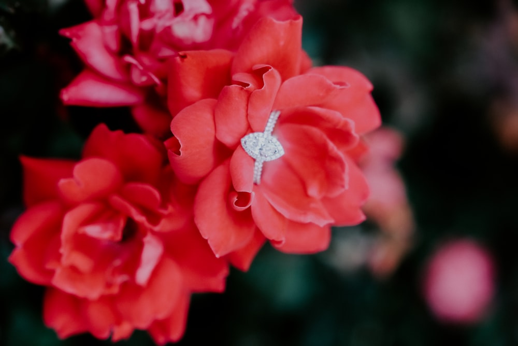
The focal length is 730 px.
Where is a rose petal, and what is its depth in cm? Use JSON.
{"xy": [221, 213], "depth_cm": 18.7}
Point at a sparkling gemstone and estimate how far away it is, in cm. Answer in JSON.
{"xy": [262, 146], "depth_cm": 18.9}
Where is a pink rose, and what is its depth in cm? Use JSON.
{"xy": [269, 144], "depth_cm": 18.9}
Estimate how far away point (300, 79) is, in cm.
18.7
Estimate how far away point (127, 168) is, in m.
0.203
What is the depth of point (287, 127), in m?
0.203
